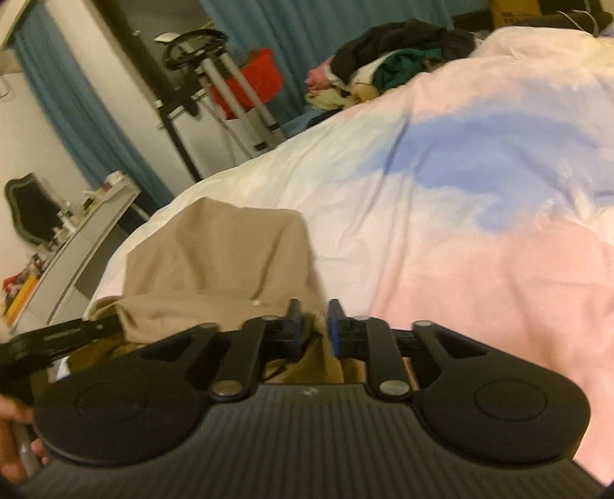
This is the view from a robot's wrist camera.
> How far away from the viewer does pixel (105, 233) sit (cm)? Spell it out.
one hundred twenty-one centimetres
> What's the depth of pixel (428, 297) in this frame (cm)? Spell it out.
eighteen centimetres
> What is the depth value of pixel (544, 221) (cm)? Spell it out.
sixteen centimetres
> How far away does pixel (209, 217) sit from the point where this was shot (cm)? Spell it out.
thirty-four centimetres
> distance from pixel (306, 64) to pixel (108, 184) (cm)? Spell it out.
one hundred thirty-seven centimetres
> Looking at this photo, is pixel (306, 64) farther from the camera than pixel (171, 132)? Write 1 for yes and 0 for no.
1
